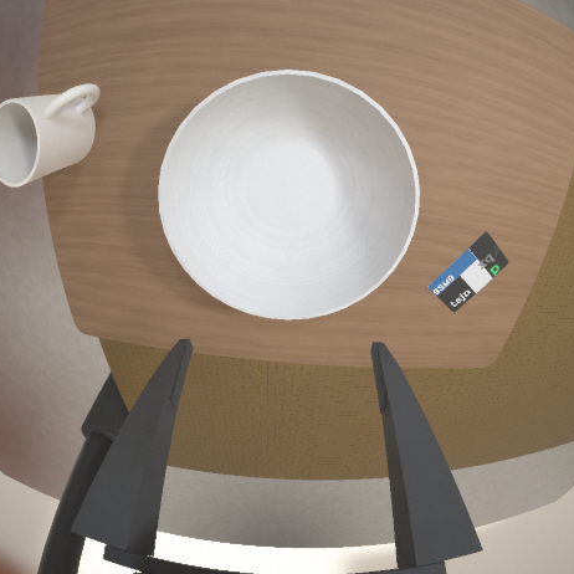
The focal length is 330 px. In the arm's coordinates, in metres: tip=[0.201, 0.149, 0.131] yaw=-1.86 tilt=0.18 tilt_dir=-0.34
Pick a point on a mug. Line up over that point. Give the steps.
Mug: at (54, 134)
Going straight down, the gripper lands at: (291, 218)
Gap right in the picture ≈ -0.183 m
Gap up in the picture ≈ 0.099 m
Picture right, in the arm's axes = (cos(yaw), sin(yaw)) = (cos(-1.86), sin(-1.86)) = (-0.285, -0.958)
Picture up, in the arm's axes = (-sin(yaw), cos(yaw)) = (0.958, -0.285)
Move = gap right × picture right + gap up × picture up = -0.183 × (-0.285, -0.958) + 0.099 × (0.958, -0.285) = (0.147, 0.147) m
Goal = tip + move = (0.201, 0.149) + (0.147, 0.147) = (0.348, 0.296) m
Length of the move = √(0.147² + 0.147²) = 0.208 m
Lined up before moving (within 0.02 m)? 0.208 ≥ 0.02, so no
